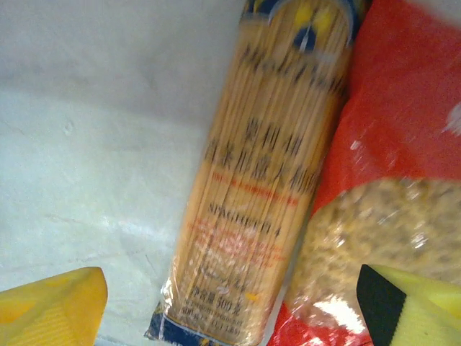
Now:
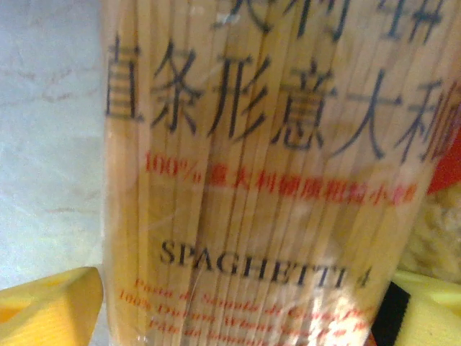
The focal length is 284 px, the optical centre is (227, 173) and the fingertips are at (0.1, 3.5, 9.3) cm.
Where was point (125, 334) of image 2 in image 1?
[182, 240]
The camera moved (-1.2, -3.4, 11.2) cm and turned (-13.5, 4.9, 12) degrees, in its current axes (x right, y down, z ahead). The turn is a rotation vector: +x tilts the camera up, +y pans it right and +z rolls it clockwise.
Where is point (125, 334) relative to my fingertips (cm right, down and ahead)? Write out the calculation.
Match in image 1: (182, 240)
Lens distortion: small
Without the rotation = (182, 240) rotated by (13.5, -4.9, -12) degrees = (166, 183)
Disparity in y = 183 - 334 = -151 px
Pixels from centre = 183 - 173 = 10 px
Depth = (focal length * move down - pixels from centre * move ahead) / disparity = (284 * (-3.4) - 10 * 11.2) / (-151) = (-965.6 - 112) / (-151) = -1077.6 / (-151) = 7.1 cm
Right of the camera = (x - centre x) * depth / focal length = (125 - 227) * 7.1 / 284 = -2.5 cm
Down from the camera = (y - centre y) * depth / focal length = (334 - 173) * 7.1 / 284 = 4.0 cm
From the fingertips = (right, down, depth) - fingertips = (-2.5, 4.0, 7.1) - (0.1, 3.5, 9.3) = (-2.6, 0.5, -2.2) cm
Is that point where the fingertips would close? maybe
